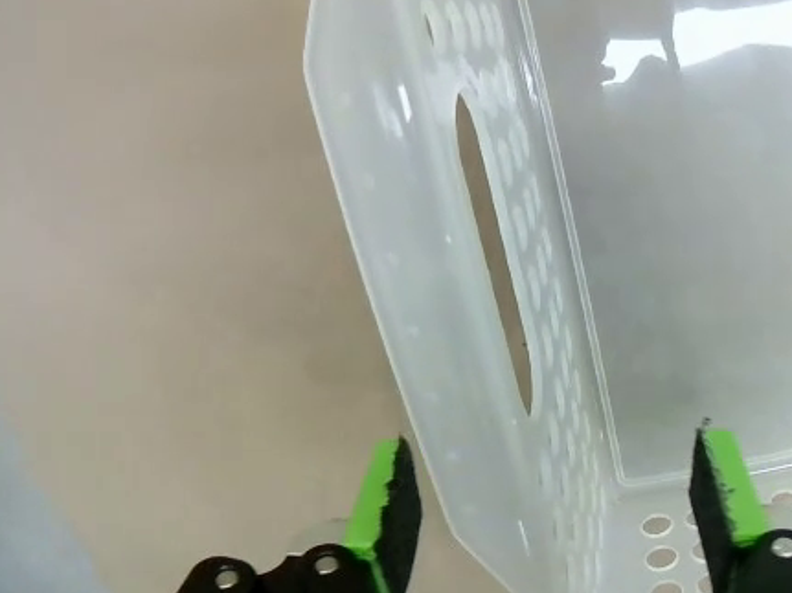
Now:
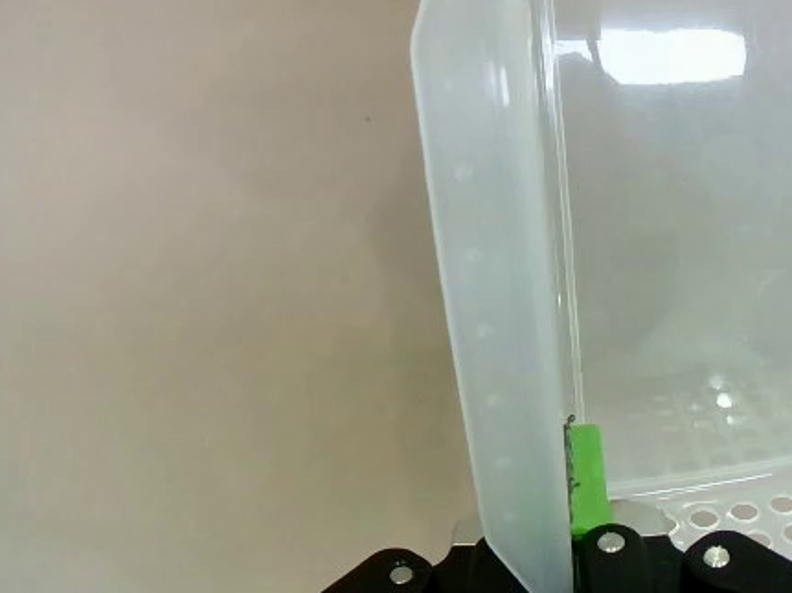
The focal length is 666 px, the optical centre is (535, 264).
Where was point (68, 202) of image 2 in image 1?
out of view
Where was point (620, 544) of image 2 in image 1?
on the gripper
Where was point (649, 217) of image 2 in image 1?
out of view
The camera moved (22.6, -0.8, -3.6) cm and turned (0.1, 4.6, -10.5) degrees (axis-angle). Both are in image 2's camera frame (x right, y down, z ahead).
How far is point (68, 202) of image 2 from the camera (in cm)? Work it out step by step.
Match in image 1: out of view, so can't triangulate
Depth by eye ≈ 18.2 cm
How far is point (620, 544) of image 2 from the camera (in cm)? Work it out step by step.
Match in image 1: it moves with the camera, so can't triangulate
Depth by eye ≈ 10.0 cm
